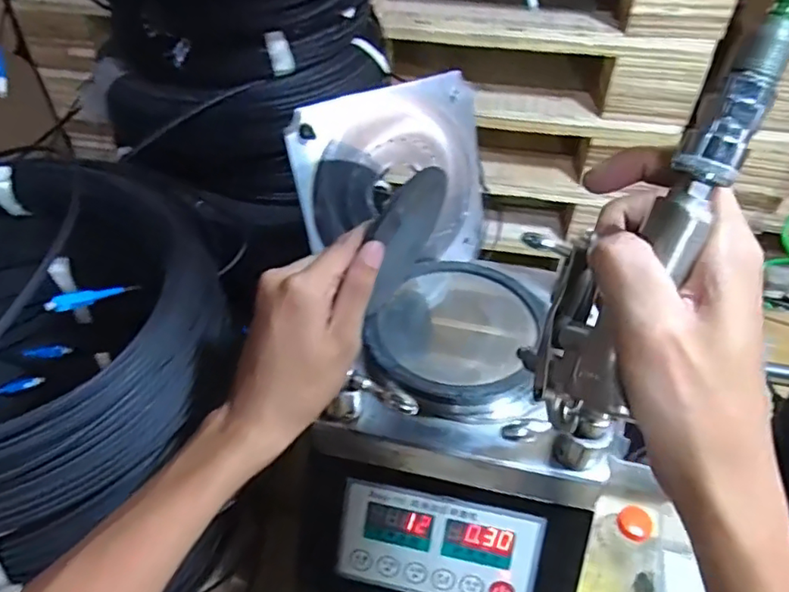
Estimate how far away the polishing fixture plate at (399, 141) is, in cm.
49.3
